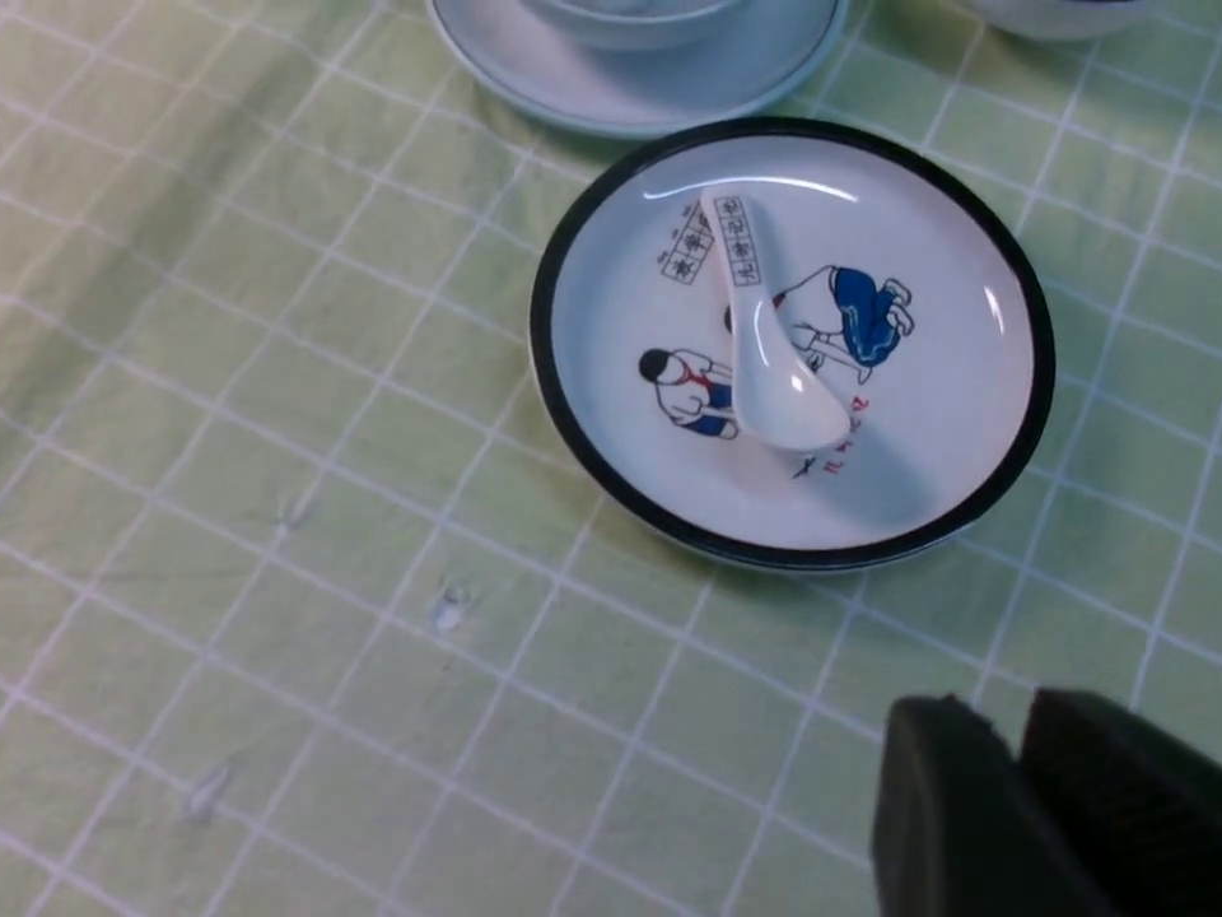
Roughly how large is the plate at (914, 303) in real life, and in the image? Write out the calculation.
True span ≈ 18.9 cm
Opposite edges: (529, 326), (1054, 361)
Apparent span = sqrt((1054 - 529)^2 + (361 - 326)^2) = 526 px
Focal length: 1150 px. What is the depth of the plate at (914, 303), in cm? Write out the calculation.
Distance from the camera = focal length * true span / apparent span = 1150 * 18.9 / 526 = 41.3 cm
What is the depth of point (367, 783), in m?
0.376
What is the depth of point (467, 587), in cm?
40.2
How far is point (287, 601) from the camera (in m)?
0.400
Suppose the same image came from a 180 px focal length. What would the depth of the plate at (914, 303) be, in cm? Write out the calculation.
Distance from the camera = focal length * true span / apparent span = 180 * 18.9 / 526 = 6.5 cm
